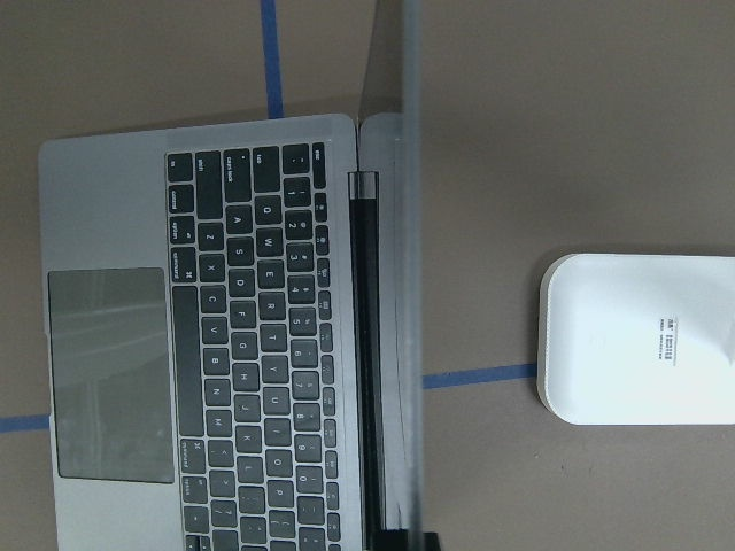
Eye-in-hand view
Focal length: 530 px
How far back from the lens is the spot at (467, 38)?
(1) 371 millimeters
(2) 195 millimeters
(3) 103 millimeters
(1) 371 millimeters
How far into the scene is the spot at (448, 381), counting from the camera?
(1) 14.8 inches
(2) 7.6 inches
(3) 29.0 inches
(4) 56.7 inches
(1) 14.8 inches
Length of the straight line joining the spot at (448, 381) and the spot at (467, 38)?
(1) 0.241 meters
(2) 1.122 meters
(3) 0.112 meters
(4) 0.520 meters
(1) 0.241 meters
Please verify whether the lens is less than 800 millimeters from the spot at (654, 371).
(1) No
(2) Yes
(2) Yes
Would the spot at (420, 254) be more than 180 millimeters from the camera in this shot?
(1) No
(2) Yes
(2) Yes
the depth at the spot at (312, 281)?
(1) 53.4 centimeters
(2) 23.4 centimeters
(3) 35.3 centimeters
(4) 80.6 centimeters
(3) 35.3 centimeters
